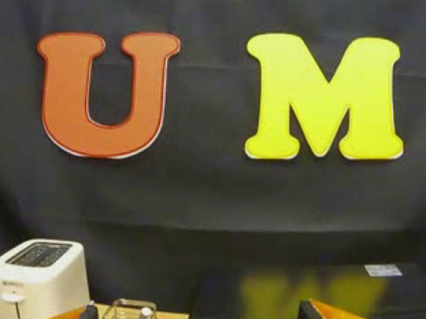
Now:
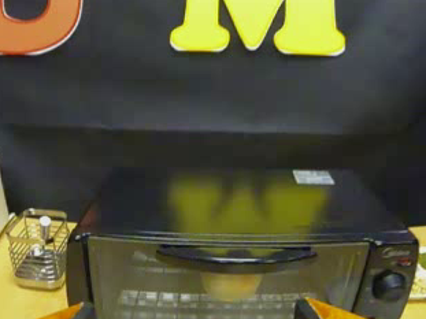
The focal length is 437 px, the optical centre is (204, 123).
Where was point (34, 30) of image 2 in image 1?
[118, 135]
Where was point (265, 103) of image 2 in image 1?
[331, 204]
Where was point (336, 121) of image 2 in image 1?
[396, 218]
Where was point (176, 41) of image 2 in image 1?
[250, 150]
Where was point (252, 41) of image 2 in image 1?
[320, 149]
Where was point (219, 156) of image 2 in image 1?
[290, 255]
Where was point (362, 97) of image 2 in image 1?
[419, 195]
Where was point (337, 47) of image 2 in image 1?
[396, 151]
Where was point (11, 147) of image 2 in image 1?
[94, 243]
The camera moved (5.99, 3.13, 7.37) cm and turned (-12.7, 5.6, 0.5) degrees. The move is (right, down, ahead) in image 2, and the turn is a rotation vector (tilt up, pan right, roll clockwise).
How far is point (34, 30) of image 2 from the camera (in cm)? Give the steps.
In image 1: (118, 135)
Lens distortion: too large to triangulate
Estimated depth ~ 75.9 cm
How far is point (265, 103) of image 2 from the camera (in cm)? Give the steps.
In image 1: (331, 204)
Lens distortion: too large to triangulate
Estimated depth ~ 79.3 cm
